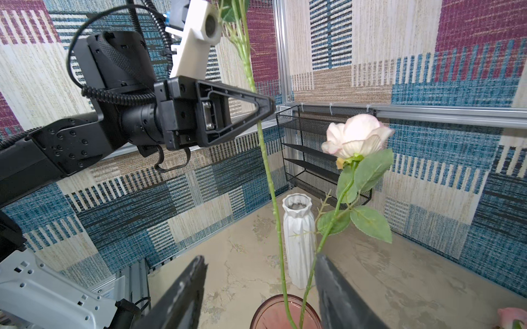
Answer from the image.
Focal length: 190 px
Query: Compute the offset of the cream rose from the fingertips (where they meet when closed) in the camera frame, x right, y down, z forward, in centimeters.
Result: 12.8, -8.2, 15.1
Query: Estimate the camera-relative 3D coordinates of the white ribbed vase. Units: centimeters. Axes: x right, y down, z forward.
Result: 9.1, 16.2, 43.0
